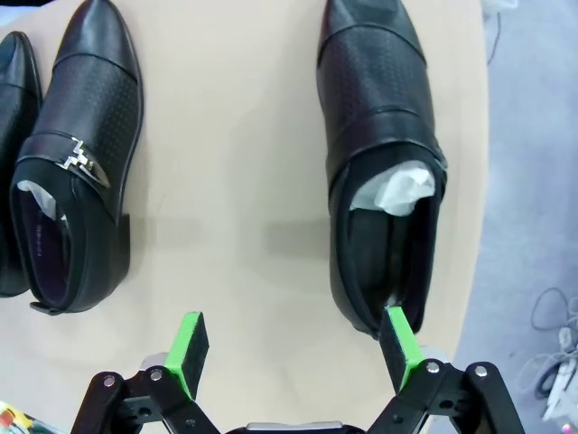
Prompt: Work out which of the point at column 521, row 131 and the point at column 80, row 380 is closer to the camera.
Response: the point at column 80, row 380

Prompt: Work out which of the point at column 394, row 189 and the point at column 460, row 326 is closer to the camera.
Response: the point at column 394, row 189

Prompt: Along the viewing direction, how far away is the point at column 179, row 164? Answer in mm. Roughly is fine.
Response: 263 millimeters

